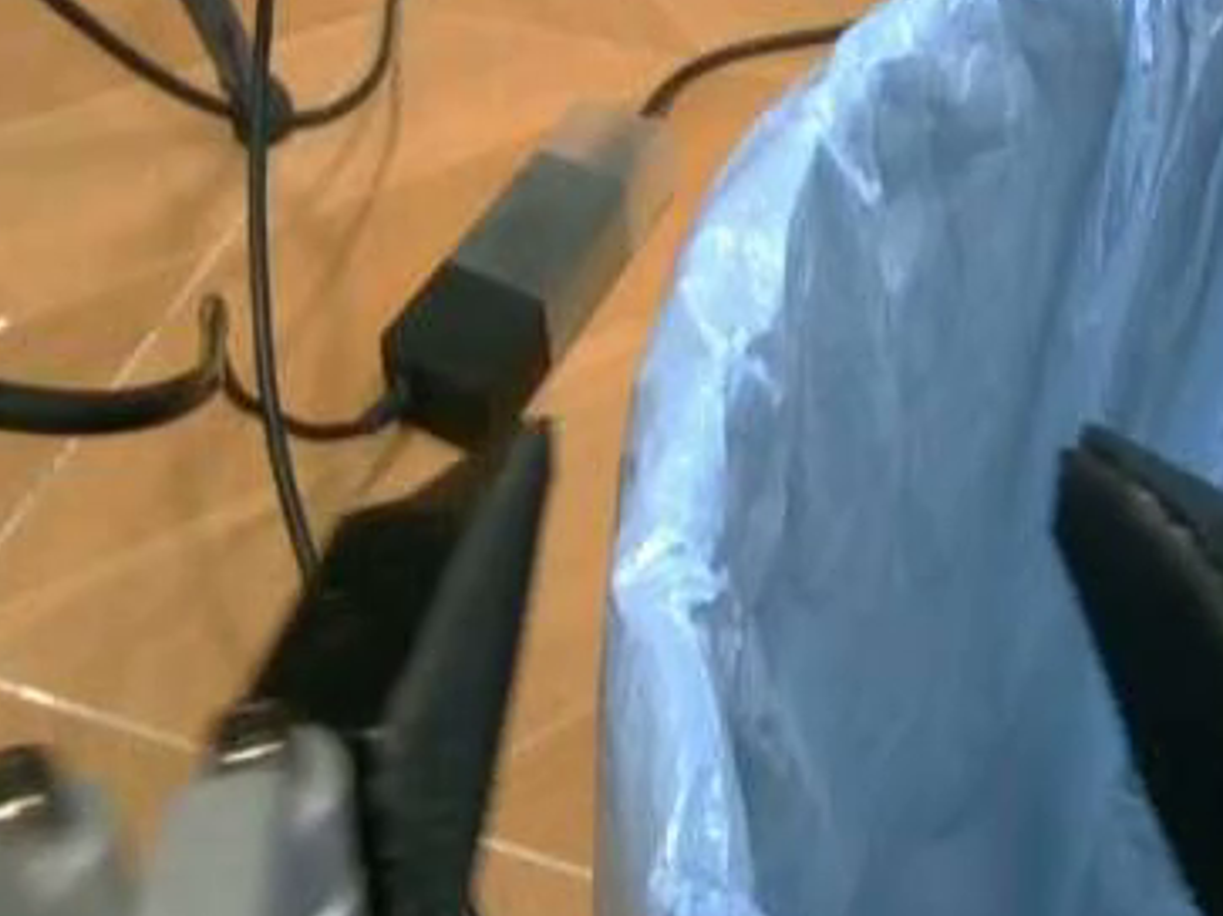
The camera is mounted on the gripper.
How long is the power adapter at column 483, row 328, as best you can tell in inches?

6.6 inches

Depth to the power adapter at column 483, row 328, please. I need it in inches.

18.2 inches

